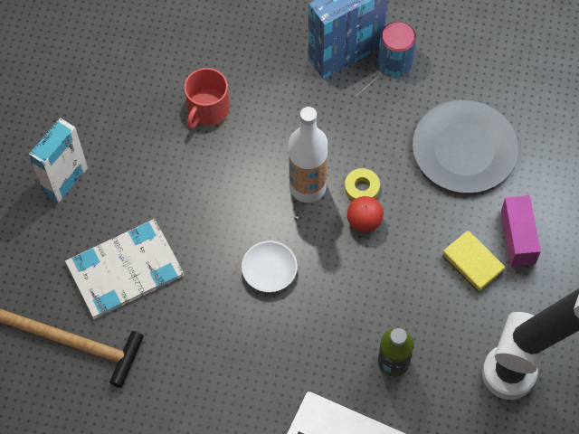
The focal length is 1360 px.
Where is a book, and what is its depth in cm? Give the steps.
Position in the image: (124, 268)
Opposite edges: (80, 289), (168, 247)
Size in the image = sqrt((168 - 80)**2 + (289 - 247)**2) = 98 px
Actual size ~ 19.6 cm
Distance = focal length * actual size / size in the image = 1360 * 19.6 / 98 = 272.0 cm
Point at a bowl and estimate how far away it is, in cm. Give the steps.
Position in the image: (269, 266)
Opposite edges: (251, 285), (288, 248)
Size in the image = sqrt((288 - 251)**2 + (285 - 248)**2) = 52 px
Actual size ~ 10.7 cm
Distance = focal length * actual size / size in the image = 1360 * 10.7 / 52 = 279.8 cm
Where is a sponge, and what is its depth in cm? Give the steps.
Position in the image: (473, 261)
Opposite edges: (454, 242), (492, 280)
Size in the image = sqrt((492 - 454)**2 + (280 - 242)**2) = 54 px
Actual size ~ 10.7 cm
Distance = focal length * actual size / size in the image = 1360 * 10.7 / 54 = 269.5 cm
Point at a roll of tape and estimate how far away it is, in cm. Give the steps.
Position in the image: (364, 177)
Opposite edges: (344, 185), (379, 182)
Size in the image = sqrt((379 - 344)**2 + (185 - 182)**2) = 35 px
Actual size ~ 7.2 cm
Distance = focal length * actual size / size in the image = 1360 * 7.2 / 35 = 279.8 cm
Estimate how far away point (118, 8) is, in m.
2.992
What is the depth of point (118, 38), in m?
2.959
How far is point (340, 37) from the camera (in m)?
2.801
